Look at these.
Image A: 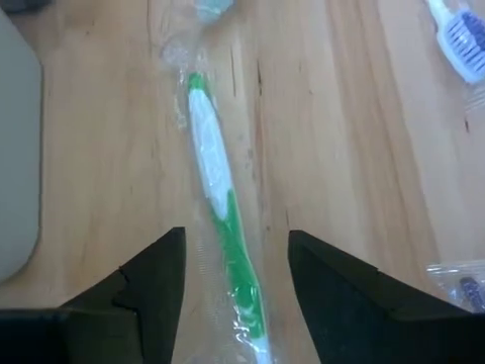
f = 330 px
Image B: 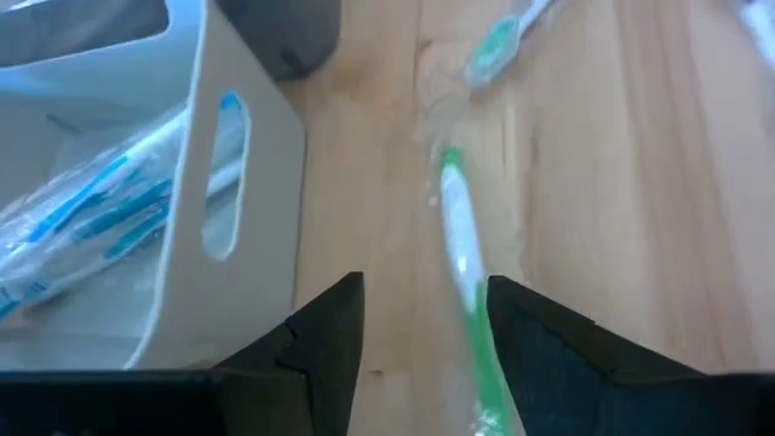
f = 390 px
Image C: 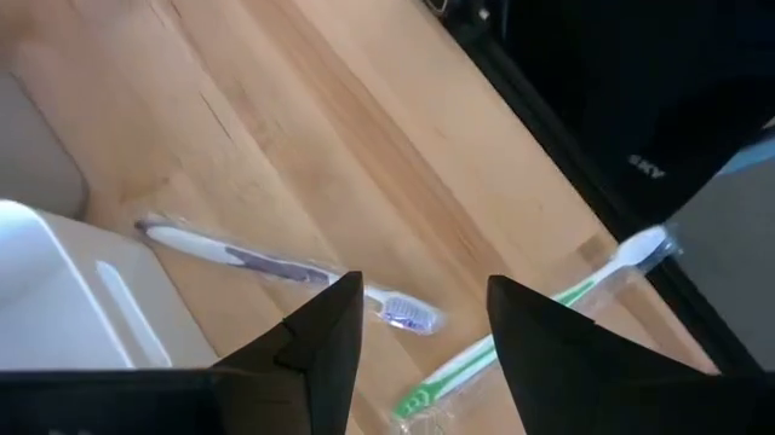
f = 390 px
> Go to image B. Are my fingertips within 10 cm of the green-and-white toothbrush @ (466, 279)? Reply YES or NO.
YES
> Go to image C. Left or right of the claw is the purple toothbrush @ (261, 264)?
It's left for the purple toothbrush @ (261, 264).
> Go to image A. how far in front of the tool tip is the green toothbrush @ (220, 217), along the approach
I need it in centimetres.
3.3 cm ahead.
